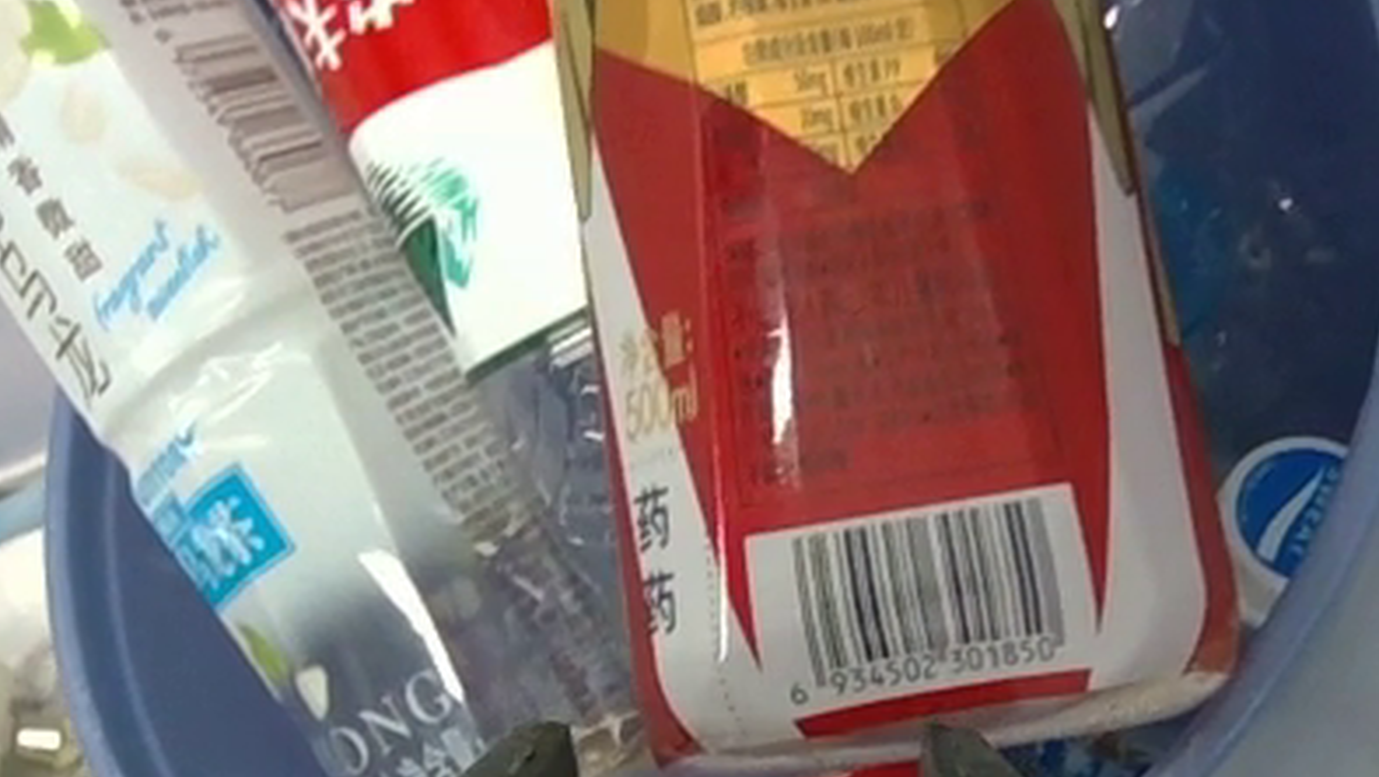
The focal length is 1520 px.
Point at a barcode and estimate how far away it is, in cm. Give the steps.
Position in the image: (925, 586)
Opposite edges: (798, 612), (1053, 567)
Apparent size = √((1053 − 798)² + (612 − 567)²) = 259 px
Actual size ≈ 2.5 cm
Depth = focal length × actual size / apparent size = 1520 × 2.5 / 259 = 14.7 cm
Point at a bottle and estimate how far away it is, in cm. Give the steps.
Position in the image: (904, 432)
Opposite edges: (587, 257), (1136, 184)
Apparent size = √((1136 − 587)² + (257 − 184)²) = 554 px
Actual size ≈ 5.9 cm
Depth = focal length × actual size / apparent size = 1520 × 5.9 / 554 = 16.2 cm
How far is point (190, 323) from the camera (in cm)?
23.6
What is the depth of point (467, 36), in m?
0.208
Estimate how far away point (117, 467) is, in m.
0.279
